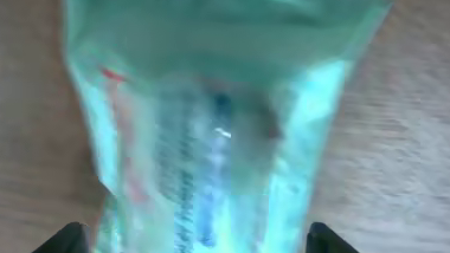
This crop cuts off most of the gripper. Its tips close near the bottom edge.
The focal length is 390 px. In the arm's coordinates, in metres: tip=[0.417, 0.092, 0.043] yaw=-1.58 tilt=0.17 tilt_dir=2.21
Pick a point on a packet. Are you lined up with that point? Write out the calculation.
Packet: pixel (211, 153)
Going straight down, the gripper lands at: (193, 216)
Error right in the picture ≈ 0.004 m
Error up in the picture ≈ 0.020 m
Picture right, in the arm's axes = (cos(yaw), sin(yaw)) = (cos(-1.58), sin(-1.58)) = (-0.009, -1.000)
Picture up, in the arm's axes = (-sin(yaw), cos(yaw)) = (1.000, -0.009)
Move = error right · picture right + error up · picture up = 0.004 · (-0.009, -1.000) + 0.020 · (1.000, -0.009) = (0.020, -0.004) m
Goal = tip + move = (0.417, 0.092) + (0.020, -0.004) = (0.437, 0.088) m
Length of the move = √(0.020² + (-0.004)²) = 0.02040 m
Lined up (within 0.02 m)? 0.02040 ≥ 0.02, so no
